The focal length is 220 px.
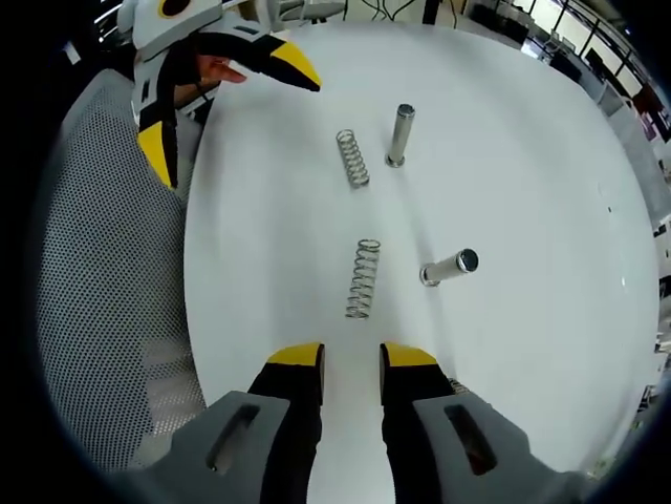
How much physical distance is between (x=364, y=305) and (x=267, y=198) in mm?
111

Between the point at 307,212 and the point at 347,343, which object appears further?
the point at 307,212

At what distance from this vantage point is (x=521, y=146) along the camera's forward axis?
0.587ft

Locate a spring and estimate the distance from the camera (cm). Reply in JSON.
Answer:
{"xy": [364, 277], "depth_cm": 15.0}

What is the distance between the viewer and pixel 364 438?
0.392 ft

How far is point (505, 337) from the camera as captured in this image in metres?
0.132

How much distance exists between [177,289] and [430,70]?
405 millimetres

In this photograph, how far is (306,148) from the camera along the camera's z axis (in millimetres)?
181

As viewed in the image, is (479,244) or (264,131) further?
(264,131)

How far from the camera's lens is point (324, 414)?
12.6 cm

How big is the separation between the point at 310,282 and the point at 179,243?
159 mm

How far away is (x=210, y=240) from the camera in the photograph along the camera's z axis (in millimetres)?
164

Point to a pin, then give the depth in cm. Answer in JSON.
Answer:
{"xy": [451, 267], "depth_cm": 10.4}

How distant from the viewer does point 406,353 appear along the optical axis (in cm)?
9.0

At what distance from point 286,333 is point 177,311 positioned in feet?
0.430

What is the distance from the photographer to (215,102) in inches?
8.48

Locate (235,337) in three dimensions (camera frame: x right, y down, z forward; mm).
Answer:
(-82, 67, 143)

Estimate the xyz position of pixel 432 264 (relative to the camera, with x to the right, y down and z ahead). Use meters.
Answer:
(0.063, 0.011, 0.150)
